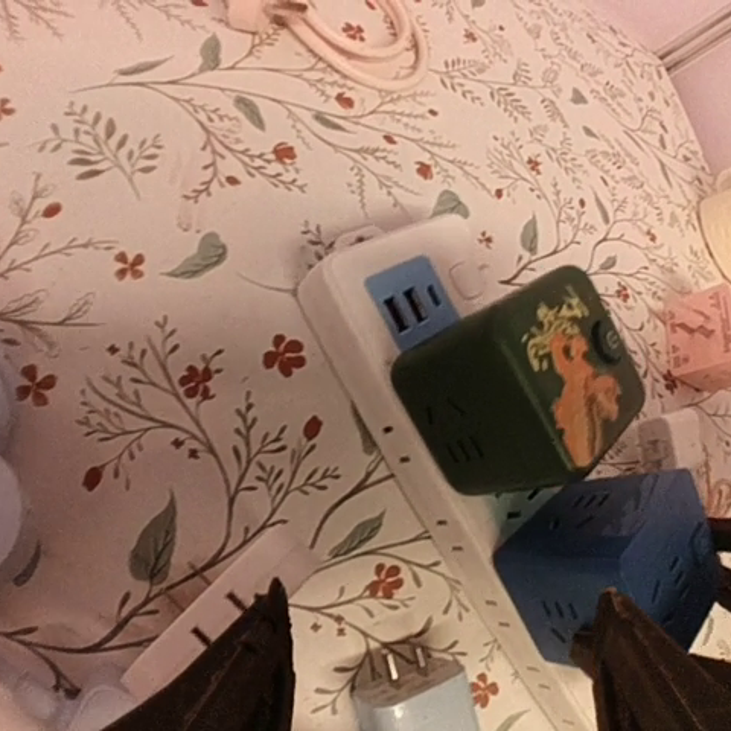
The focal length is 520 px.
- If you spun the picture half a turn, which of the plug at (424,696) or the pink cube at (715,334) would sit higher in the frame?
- the plug
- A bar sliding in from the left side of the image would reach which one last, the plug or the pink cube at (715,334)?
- the pink cube
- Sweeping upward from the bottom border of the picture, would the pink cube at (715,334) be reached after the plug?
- yes
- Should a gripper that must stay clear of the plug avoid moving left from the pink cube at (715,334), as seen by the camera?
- yes
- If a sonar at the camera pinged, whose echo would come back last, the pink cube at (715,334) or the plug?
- the pink cube
